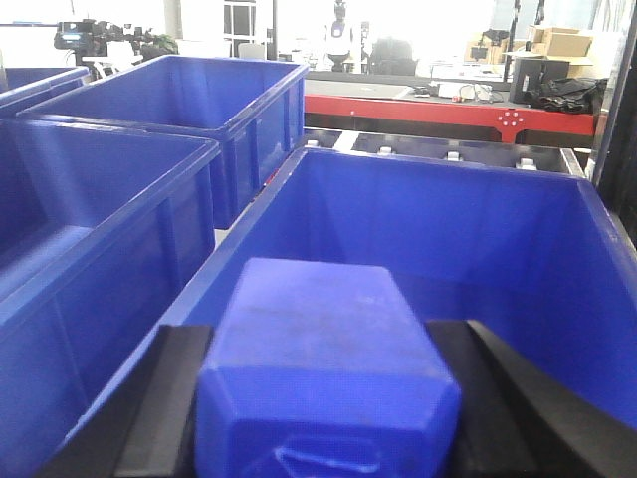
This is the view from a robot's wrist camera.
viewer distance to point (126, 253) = 48 centimetres
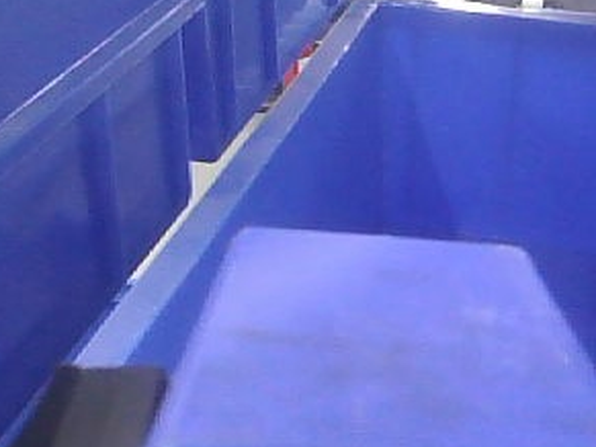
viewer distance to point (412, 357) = 9 centimetres
